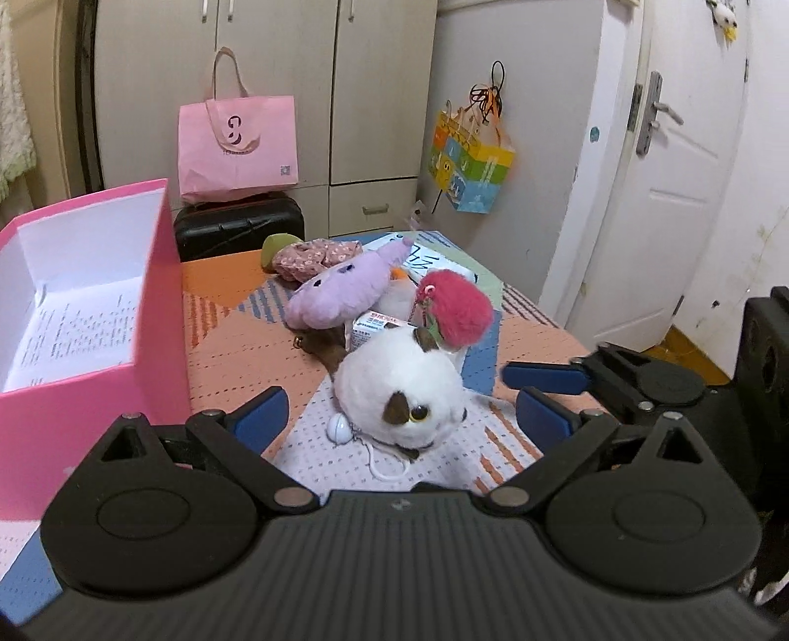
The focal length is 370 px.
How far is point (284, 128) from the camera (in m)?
0.86
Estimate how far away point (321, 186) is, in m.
1.13
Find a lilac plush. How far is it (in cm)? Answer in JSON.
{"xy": [340, 291], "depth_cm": 25.0}
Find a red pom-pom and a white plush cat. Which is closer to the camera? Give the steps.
Red pom-pom: pixel (456, 308), depth ≈ 23.7 cm
White plush cat: pixel (400, 390), depth ≈ 18.6 cm
Depths: 18.6 < 23.7
Closer to the camera: white plush cat
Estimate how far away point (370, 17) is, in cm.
87.1
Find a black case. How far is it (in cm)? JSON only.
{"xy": [239, 227], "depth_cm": 83.5}
